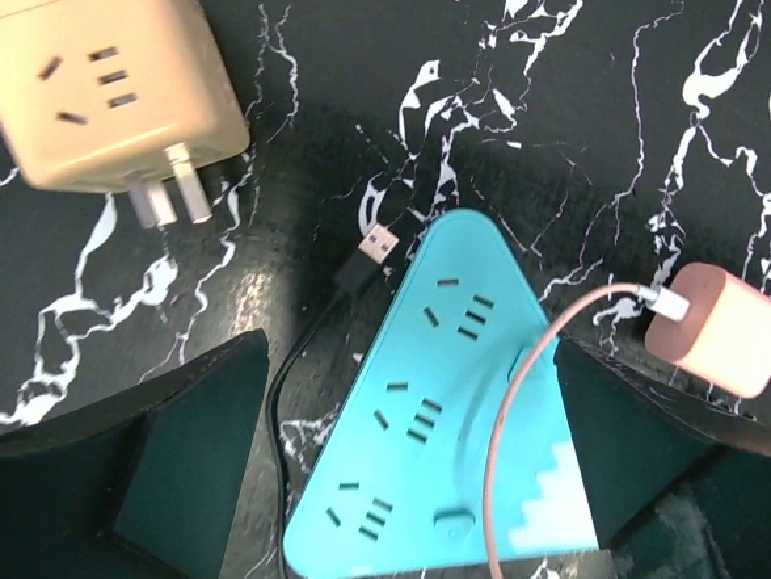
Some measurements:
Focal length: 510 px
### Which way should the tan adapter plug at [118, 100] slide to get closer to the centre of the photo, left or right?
right

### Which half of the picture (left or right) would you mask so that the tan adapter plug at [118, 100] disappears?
left

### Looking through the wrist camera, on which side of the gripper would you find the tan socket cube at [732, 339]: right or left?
right

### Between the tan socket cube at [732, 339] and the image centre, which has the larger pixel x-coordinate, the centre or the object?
the object

